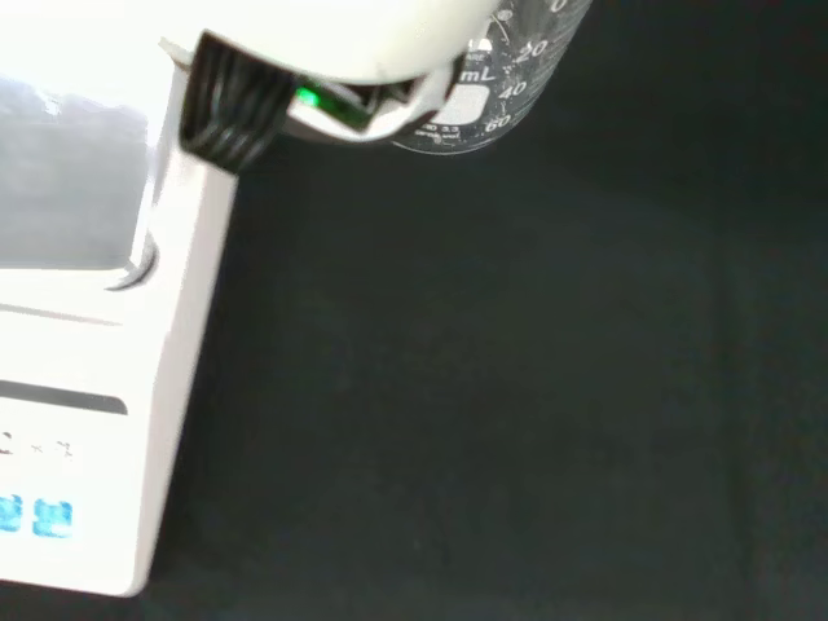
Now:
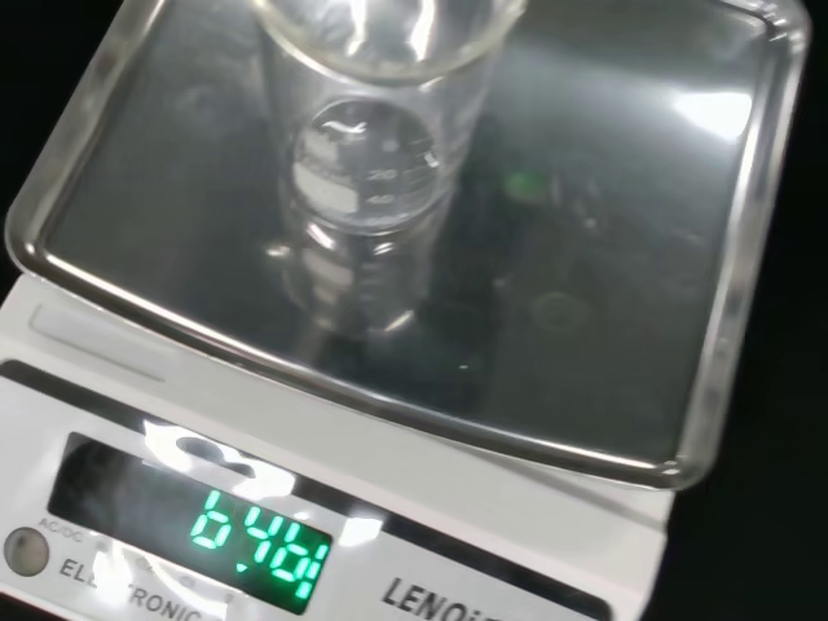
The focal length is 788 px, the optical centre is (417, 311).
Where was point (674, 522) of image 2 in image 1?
[211, 340]
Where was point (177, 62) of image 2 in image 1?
out of view
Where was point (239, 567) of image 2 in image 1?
out of view
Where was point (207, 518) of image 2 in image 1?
out of view
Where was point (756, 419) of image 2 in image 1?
[269, 247]
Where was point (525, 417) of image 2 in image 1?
[4, 262]
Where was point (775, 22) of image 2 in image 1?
out of view
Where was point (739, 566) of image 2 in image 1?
[274, 363]
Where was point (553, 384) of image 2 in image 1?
[28, 234]
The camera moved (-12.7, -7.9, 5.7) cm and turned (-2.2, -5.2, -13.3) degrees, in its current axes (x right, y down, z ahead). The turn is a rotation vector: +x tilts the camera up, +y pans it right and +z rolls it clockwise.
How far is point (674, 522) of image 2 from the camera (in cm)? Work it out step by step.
Match in image 1: (211, 340)
Lens distortion: small
With the camera's turn undone = (211, 340) rotated by (2.2, 5.2, 13.3) degrees = (288, 271)
Parallax in x = 288 - 674 = -386 px
Pixels from centre = 288 - 417 = -129 px
Depth = (focal length * move right - pixels from centre * move ahead) / parallax = (788 * (-12.7) - (-129) * 5.7) / (-386) = (-10007.6 - (-735.3)) / (-386) = -9272.3 / (-386) = 24.0 cm
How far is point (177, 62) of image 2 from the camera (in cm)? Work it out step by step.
Match in image 1: out of view, so can't triangulate
Estimated depth ≈ 22.5 cm
